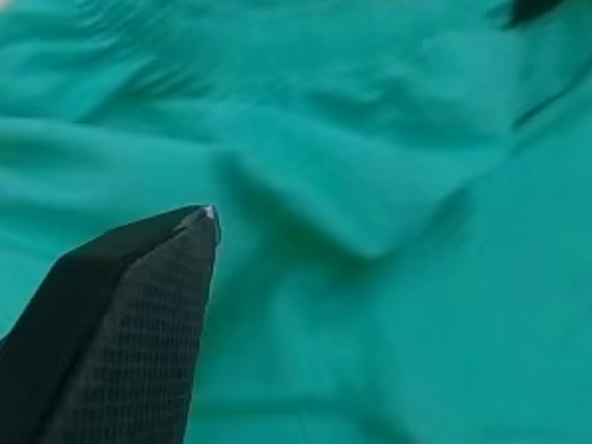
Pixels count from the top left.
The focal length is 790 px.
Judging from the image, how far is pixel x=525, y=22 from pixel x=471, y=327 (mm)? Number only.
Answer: 143
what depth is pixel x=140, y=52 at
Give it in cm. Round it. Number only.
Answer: 33
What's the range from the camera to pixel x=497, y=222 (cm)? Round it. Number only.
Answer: 30
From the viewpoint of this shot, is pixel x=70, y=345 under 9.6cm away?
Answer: Yes
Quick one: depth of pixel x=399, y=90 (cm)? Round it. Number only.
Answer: 31
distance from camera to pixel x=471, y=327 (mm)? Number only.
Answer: 280
